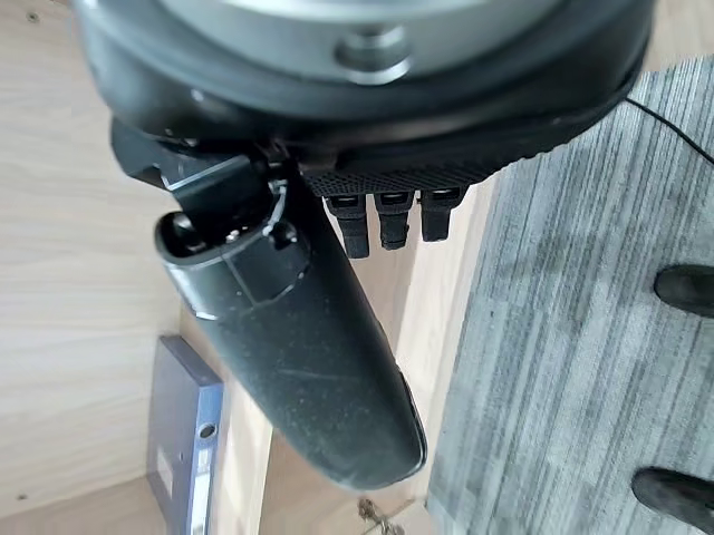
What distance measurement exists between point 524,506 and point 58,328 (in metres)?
0.86

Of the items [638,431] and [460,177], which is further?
[638,431]

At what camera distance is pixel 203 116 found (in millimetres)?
50

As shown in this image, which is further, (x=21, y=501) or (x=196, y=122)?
(x=21, y=501)

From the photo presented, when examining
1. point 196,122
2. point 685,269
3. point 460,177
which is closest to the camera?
point 196,122

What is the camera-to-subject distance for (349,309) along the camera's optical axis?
0.224 feet

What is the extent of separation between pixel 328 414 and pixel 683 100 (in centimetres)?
71.8

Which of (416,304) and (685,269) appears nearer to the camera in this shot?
(685,269)

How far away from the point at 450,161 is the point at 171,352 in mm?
608

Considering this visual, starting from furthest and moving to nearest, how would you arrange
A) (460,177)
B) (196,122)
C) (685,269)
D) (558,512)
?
(558,512) → (685,269) → (460,177) → (196,122)

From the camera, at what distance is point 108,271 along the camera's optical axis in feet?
1.76

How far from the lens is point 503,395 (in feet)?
2.23

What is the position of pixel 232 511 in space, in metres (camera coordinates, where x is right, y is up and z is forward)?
(-0.170, -0.321, 0.469)

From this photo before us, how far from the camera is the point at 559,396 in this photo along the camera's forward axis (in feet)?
2.01

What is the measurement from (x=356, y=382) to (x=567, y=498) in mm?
748

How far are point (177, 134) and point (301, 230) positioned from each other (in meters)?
0.02

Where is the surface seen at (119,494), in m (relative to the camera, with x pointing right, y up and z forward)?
(-0.421, -0.386, 0.604)

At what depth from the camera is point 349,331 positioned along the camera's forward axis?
6.8cm

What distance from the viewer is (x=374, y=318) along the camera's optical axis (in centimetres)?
7.8

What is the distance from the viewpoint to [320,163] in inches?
2.47

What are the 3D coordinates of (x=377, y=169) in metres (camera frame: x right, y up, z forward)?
(0.004, 0.022, 0.067)

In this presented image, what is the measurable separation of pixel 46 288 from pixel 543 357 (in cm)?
82.1

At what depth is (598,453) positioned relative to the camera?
569 mm
